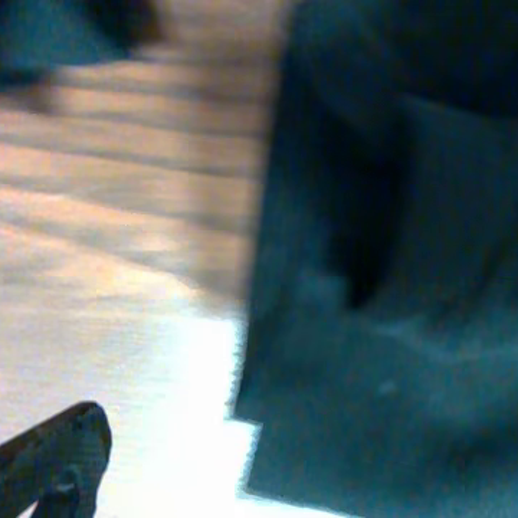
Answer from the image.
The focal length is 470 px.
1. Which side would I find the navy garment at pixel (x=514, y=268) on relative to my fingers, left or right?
Relative to the gripper, the navy garment at pixel (x=514, y=268) is on the right.
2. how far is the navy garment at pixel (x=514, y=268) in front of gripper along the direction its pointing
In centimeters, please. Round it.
In the pointing direction, the distance still to close between the jaws and the navy garment at pixel (x=514, y=268) is 5 centimeters.
